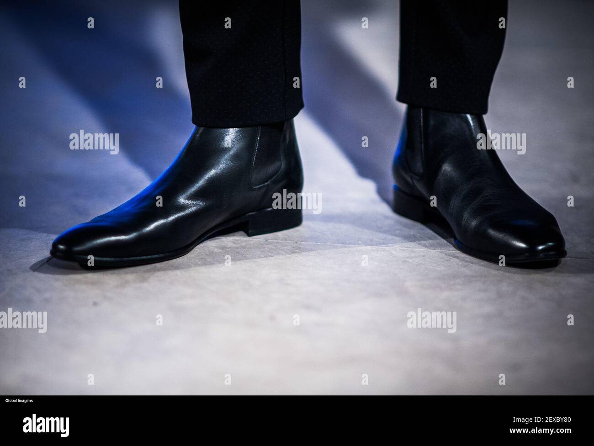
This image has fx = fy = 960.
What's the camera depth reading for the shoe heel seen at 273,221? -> 114.4 centimetres
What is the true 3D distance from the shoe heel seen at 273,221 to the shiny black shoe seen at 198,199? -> 12.0 centimetres
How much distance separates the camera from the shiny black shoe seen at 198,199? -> 105.9 centimetres
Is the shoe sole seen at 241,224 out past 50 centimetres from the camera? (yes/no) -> yes
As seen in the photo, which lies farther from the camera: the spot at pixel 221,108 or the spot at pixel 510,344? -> the spot at pixel 221,108
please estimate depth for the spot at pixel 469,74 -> 110.3 centimetres
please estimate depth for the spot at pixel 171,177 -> 106.9 centimetres
